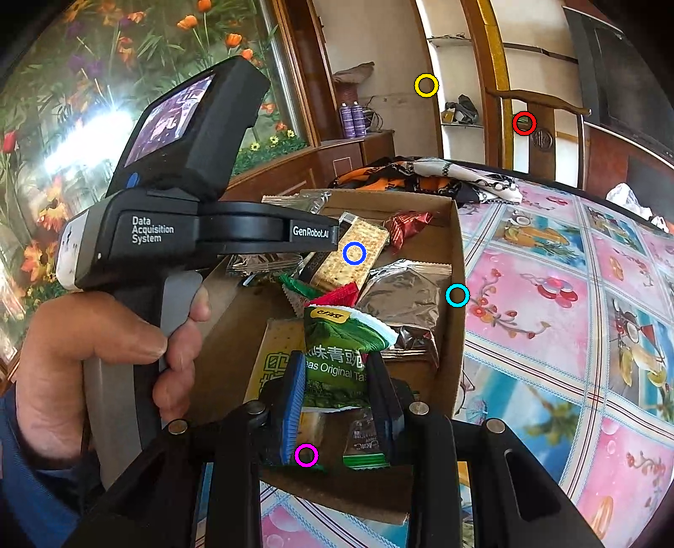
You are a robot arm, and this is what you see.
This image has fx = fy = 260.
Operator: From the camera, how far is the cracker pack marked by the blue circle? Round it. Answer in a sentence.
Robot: Relative to the camera, the cracker pack marked by the blue circle sits at a depth of 20 cm.
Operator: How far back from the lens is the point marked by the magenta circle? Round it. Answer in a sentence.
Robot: Measured from the camera, the point marked by the magenta circle is 11 cm away.
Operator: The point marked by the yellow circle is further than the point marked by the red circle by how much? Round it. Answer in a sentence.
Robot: Measured from the camera, the point marked by the yellow circle sits behind the point marked by the red circle by 24 cm.
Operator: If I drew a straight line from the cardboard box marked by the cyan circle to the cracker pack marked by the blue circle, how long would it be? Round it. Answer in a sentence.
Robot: As the crow flies, the cardboard box marked by the cyan circle to the cracker pack marked by the blue circle is 8 cm.
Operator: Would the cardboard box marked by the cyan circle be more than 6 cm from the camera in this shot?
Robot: yes
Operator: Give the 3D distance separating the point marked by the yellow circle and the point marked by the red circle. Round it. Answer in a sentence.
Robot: The distance separating the point marked by the yellow circle and the point marked by the red circle is roughly 61 cm.
